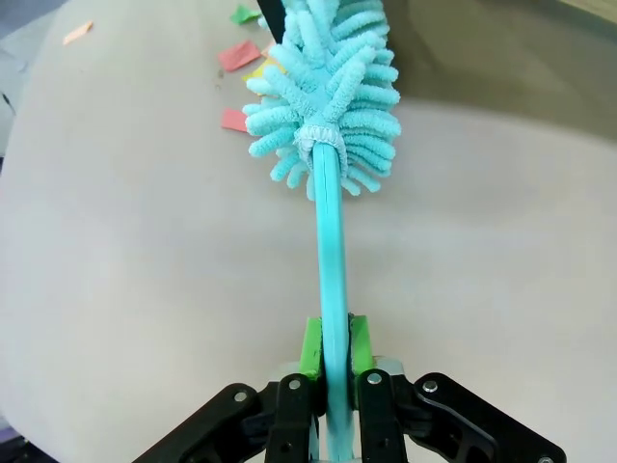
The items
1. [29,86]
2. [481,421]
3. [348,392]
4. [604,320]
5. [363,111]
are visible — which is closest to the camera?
[481,421]

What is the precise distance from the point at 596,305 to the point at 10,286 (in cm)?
57.0

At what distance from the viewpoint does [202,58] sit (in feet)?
0.898

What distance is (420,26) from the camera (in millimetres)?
249

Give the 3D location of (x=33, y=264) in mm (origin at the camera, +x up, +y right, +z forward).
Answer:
(-29, -290, 282)

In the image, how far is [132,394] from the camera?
252 mm

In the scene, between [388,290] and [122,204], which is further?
[122,204]

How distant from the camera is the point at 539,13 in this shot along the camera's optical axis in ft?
0.772

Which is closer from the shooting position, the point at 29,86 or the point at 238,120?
the point at 238,120

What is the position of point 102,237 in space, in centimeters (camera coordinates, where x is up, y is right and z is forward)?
(0.0, -18.3, 26.9)

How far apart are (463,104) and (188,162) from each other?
22.0cm

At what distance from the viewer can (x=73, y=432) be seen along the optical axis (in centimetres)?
25.9

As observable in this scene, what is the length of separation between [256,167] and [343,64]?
0.133 metres

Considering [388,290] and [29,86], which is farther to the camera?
[29,86]

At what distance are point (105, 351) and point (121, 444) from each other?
9.2 centimetres

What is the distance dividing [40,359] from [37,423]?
0.092 meters

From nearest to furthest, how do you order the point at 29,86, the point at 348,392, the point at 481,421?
the point at 481,421 < the point at 348,392 < the point at 29,86

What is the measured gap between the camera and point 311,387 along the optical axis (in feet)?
0.334

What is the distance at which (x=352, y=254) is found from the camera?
9.40 inches

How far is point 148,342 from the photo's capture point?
25.4 centimetres

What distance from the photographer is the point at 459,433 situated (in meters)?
0.082

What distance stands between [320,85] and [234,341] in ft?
0.612

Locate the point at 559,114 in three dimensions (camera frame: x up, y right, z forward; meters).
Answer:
(0.102, 0.205, 0.225)
